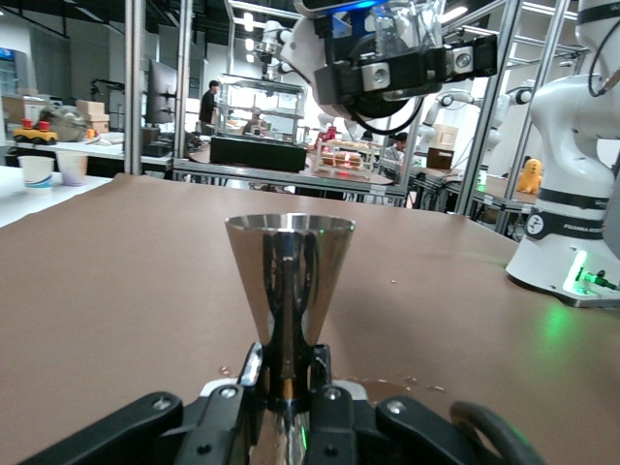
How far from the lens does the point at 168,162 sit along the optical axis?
175.7 cm

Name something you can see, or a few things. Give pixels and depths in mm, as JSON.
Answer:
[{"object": "cup", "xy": [290, 276], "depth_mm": 120}]

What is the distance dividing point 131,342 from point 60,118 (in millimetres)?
1916

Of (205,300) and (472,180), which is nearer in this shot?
(205,300)

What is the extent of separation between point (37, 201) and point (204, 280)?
1.818 ft

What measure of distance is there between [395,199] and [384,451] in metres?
1.983

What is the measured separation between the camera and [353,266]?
27.45 inches

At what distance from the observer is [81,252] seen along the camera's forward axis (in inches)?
22.86

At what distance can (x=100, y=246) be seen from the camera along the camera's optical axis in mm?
617

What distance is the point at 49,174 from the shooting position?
35.89 inches

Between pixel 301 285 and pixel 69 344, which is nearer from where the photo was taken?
pixel 301 285

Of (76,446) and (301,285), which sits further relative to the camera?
(301,285)

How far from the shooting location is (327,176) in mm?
1995

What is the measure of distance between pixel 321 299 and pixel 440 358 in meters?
0.359

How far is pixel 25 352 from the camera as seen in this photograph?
34.5 cm

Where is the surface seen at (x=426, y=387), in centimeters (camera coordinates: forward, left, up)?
(38.1, -11.6, -15.3)

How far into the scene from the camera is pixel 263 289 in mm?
123

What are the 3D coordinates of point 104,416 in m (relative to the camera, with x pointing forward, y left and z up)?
(0.289, 0.162, -0.139)
